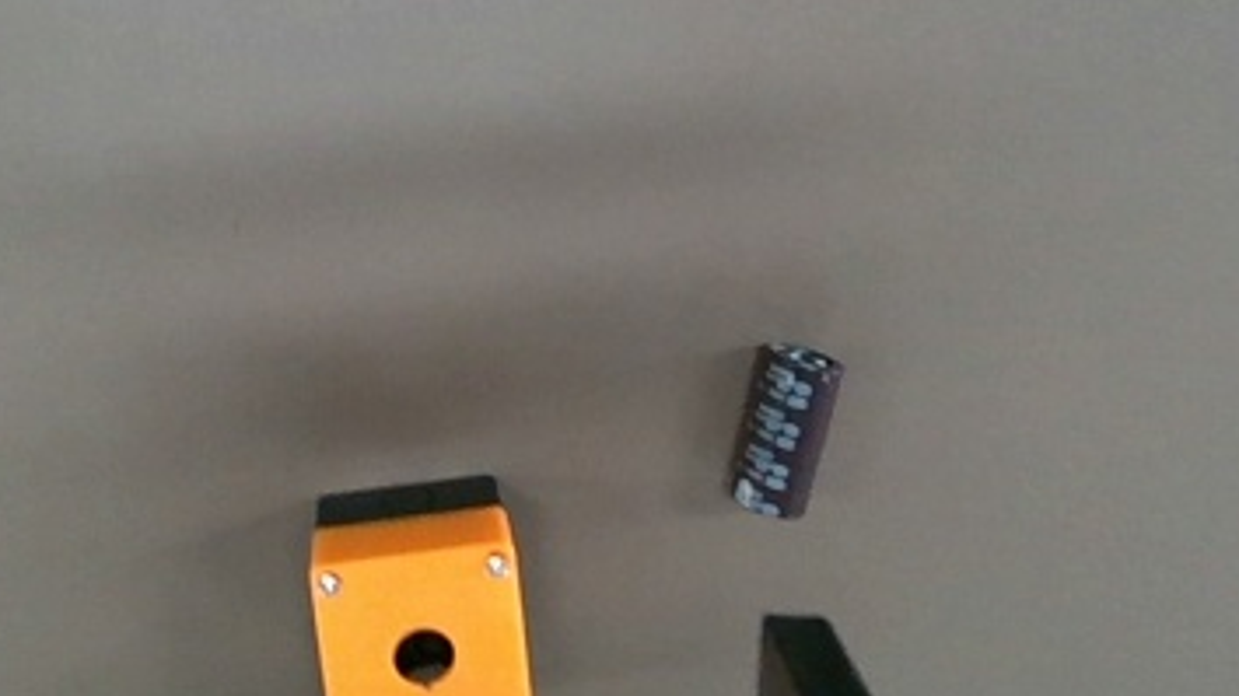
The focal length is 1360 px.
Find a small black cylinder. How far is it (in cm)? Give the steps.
Location: (792, 379)
Endpoints: (761, 515), (804, 346)
Span in the image = sqrt((804 - 761)^2 + (515 - 346)^2) = 174 px
Actual span: about 6.7 cm
Distance = focal length * actual span / span in the image = 1360 * 6.7 / 174 = 52.4 cm
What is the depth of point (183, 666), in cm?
54.0
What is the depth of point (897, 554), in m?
0.553
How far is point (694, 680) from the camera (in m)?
0.556
